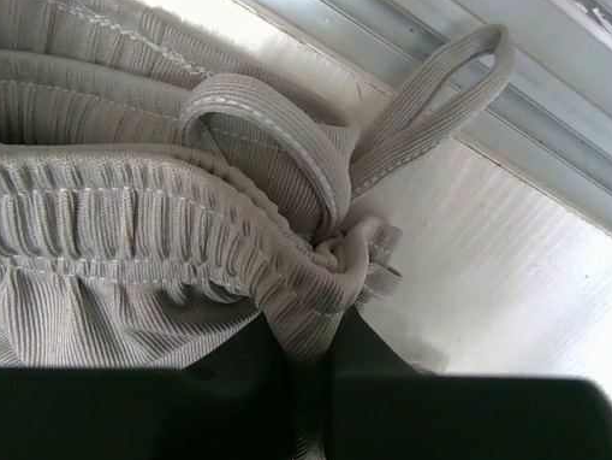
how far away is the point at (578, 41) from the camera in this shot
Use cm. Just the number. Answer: 12.8
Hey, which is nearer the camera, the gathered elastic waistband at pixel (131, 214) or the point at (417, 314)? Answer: gathered elastic waistband at pixel (131, 214)
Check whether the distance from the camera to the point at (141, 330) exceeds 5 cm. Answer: Yep
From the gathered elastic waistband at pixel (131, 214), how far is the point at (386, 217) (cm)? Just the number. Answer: 7.3
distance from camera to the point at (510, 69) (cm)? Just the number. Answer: 11.5
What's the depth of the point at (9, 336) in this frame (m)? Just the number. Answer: 0.117
